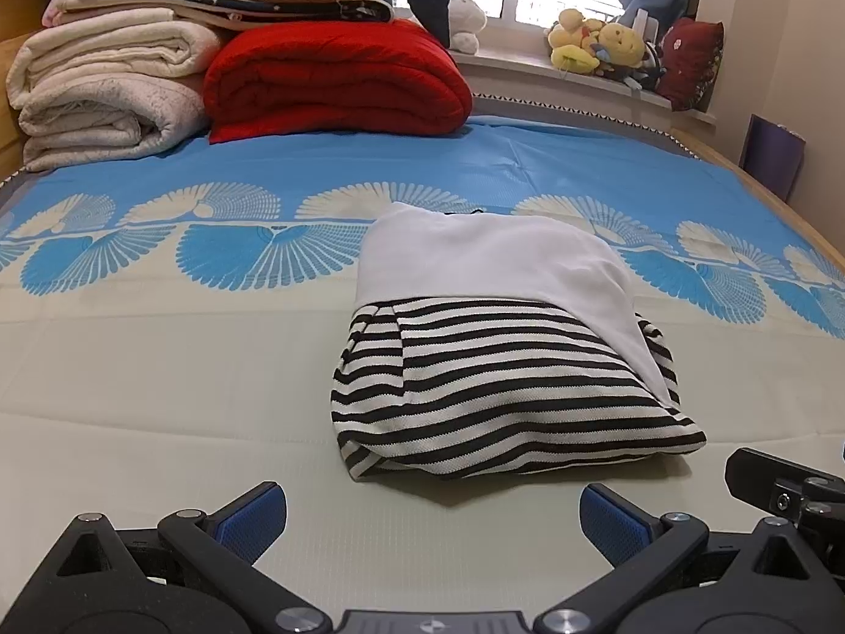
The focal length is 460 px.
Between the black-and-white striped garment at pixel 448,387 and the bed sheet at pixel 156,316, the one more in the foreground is the black-and-white striped garment.
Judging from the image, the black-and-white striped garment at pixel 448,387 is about 226 mm long.
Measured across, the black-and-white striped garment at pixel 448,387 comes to 130 mm.
